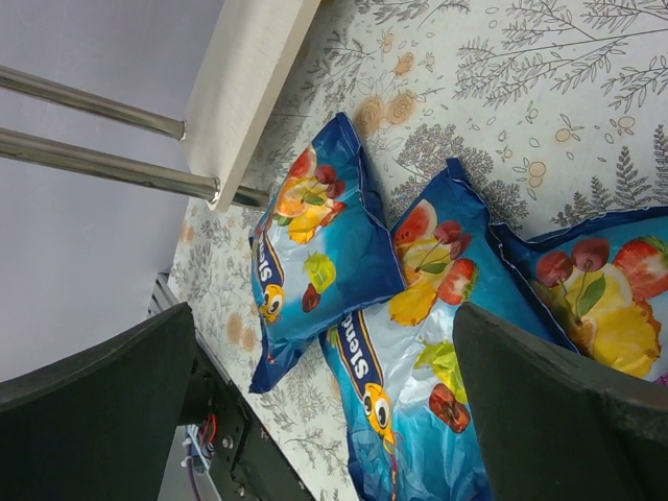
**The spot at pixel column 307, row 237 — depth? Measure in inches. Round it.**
16in

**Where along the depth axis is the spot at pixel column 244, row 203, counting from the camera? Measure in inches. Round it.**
21in

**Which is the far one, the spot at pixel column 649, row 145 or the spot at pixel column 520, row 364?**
the spot at pixel column 649, row 145

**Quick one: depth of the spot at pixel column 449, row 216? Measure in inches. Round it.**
12in

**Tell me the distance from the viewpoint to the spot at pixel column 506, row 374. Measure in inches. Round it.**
4in

